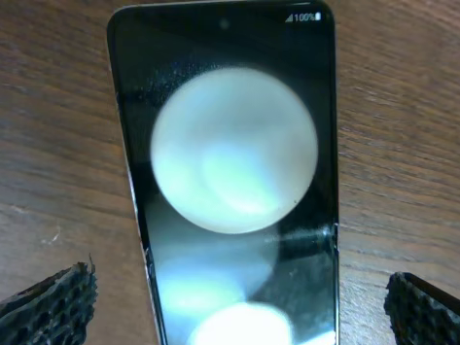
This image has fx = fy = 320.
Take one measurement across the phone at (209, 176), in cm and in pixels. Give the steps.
Real size: about 7.6 cm
Opposite edges: (130, 178), (336, 174)
Size in pixels = sqrt((336 - 130)^2 + (178 - 174)^2) = 206 px
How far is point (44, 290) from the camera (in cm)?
7.6
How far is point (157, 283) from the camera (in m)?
0.119
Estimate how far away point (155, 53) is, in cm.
10.2
